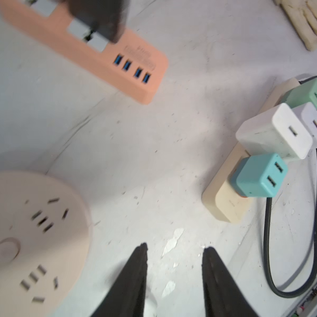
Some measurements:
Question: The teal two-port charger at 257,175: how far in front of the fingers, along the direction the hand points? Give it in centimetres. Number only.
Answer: 8.8

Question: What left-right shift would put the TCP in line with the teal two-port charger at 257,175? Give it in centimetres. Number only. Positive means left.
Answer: -7.9

